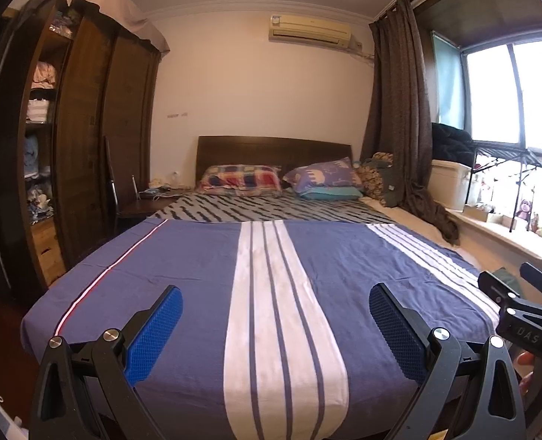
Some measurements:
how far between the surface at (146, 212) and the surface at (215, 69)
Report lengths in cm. 151.9
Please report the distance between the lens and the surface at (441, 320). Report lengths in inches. 15.4
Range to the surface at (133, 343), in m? 0.063
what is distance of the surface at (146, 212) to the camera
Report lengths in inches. 57.8
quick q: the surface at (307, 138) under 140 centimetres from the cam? nope
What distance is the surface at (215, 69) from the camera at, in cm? 185.8
